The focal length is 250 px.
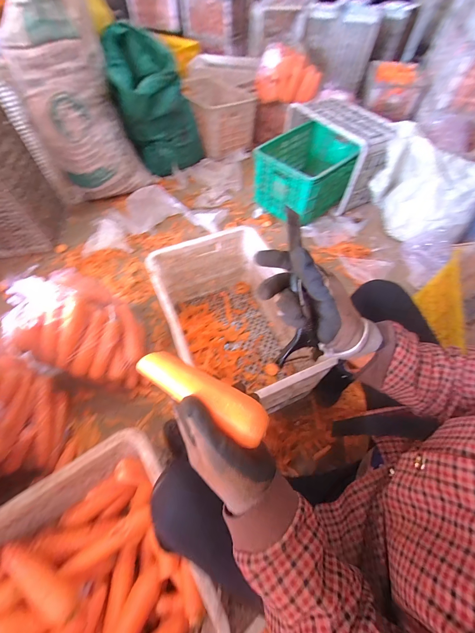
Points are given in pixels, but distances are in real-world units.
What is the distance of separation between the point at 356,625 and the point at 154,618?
1.570 ft

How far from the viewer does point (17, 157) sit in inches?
37.36

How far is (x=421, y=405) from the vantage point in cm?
33.1

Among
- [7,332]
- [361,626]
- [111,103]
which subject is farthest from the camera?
[111,103]

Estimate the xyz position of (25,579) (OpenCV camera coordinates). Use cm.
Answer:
(-37.3, 46.2, 44.1)

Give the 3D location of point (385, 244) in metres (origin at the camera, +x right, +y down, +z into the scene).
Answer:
(0.702, -0.339, 1.188)

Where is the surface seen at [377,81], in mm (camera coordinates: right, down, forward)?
(1080, -1823, 1946)

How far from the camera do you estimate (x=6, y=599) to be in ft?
1.442

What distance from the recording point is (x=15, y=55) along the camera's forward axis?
920 mm

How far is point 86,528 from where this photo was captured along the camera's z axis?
0.537 meters

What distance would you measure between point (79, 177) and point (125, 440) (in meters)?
1.272

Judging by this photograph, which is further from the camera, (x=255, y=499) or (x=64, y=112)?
(x=64, y=112)

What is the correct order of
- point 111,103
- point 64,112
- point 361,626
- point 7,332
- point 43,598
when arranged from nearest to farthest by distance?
point 361,626 → point 43,598 → point 7,332 → point 64,112 → point 111,103

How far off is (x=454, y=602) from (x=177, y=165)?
1.708 m

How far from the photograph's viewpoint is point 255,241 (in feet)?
2.868

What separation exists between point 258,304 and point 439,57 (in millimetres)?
2211

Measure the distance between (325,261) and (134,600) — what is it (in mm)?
1169

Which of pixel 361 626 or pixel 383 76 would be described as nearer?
pixel 361 626

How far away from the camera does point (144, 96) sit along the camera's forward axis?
1.113m

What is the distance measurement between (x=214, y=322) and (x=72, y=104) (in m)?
1.053

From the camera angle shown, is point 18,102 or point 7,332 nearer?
point 7,332

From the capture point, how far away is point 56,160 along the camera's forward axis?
1.129 meters

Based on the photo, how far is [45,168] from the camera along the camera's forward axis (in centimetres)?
116.2
